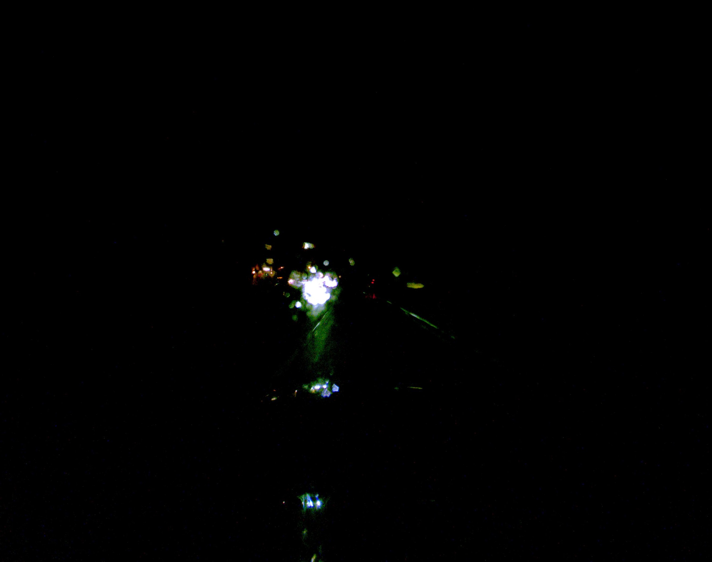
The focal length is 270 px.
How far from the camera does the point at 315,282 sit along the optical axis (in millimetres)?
60459

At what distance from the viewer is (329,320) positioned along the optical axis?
10573mm

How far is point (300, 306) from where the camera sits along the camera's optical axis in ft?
55.0

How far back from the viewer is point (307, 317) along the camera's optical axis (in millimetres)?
11411

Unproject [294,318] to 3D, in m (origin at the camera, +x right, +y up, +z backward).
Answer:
(-2.78, -1.62, -11.15)

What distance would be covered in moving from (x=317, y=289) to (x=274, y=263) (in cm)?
1671

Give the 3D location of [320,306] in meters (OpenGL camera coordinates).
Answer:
(-2.63, -1.71, -17.40)

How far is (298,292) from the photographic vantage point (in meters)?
32.6

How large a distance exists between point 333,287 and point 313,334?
6977 centimetres

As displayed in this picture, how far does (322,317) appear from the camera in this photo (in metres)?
11.4

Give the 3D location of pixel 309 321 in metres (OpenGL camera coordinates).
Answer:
(-1.96, -1.61, -10.25)

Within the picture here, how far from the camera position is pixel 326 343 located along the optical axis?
6958 millimetres

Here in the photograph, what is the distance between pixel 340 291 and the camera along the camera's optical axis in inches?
3047

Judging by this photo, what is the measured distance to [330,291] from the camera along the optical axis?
253 ft
